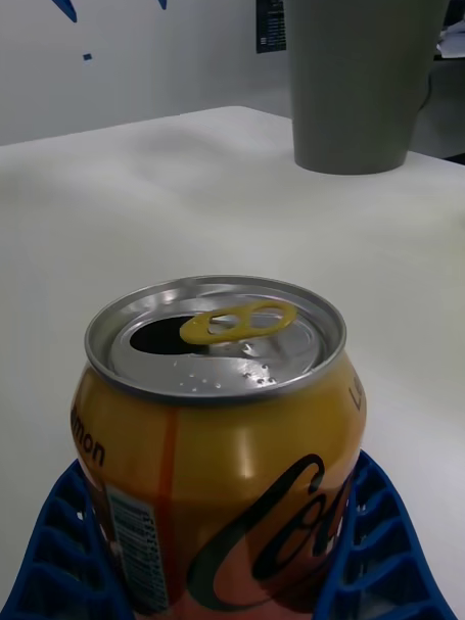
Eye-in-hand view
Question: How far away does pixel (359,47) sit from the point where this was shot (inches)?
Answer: Approximately 17.6 in

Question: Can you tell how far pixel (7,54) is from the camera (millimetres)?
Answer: Approximately 1074 mm

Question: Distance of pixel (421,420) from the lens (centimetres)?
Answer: Approximately 21.5 cm

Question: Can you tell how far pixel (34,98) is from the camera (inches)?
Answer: Approximately 45.4 in

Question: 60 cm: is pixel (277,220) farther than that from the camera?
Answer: No

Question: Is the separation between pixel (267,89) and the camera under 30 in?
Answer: No

